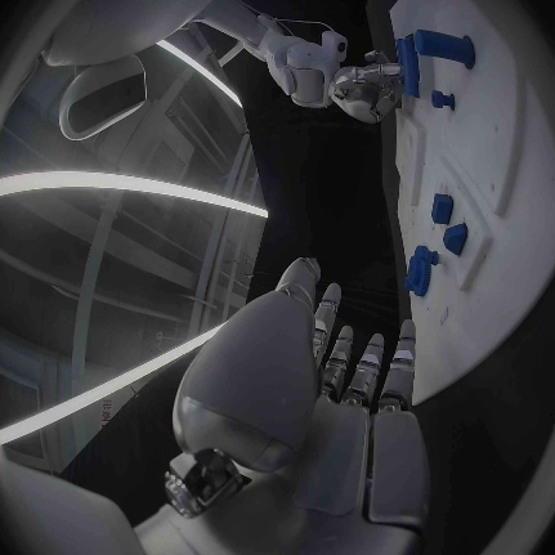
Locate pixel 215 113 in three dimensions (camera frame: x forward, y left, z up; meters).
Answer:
(2.107, 0.923, 1.984)

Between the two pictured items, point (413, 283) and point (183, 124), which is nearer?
point (413, 283)

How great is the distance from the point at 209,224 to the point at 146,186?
3.862 feet

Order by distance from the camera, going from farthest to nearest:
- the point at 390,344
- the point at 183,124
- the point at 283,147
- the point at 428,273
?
the point at 183,124
the point at 283,147
the point at 390,344
the point at 428,273

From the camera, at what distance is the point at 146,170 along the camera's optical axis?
64.04 inches

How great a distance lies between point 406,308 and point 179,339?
242.9cm

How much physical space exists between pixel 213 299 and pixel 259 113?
168.8 centimetres

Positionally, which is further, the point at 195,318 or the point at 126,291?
the point at 195,318

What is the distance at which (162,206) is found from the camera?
176.9 cm

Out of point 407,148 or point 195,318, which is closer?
point 407,148

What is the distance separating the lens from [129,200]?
1.46m

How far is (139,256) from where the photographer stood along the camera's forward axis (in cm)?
152.8

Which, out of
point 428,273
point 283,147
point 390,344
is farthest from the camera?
point 283,147

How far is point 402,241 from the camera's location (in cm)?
35.8

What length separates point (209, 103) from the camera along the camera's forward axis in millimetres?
2039

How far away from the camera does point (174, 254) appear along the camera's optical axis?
1.93 meters

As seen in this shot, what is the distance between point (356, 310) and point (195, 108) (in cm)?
284.7

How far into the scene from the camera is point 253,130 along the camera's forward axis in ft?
4.20

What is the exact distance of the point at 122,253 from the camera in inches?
54.30

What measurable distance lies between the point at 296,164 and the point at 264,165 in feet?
1.08

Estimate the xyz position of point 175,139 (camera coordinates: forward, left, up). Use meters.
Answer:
(1.840, 1.357, 1.496)

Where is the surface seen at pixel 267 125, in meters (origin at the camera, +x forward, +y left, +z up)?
(1.196, 0.081, 0.972)

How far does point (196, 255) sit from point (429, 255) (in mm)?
2368
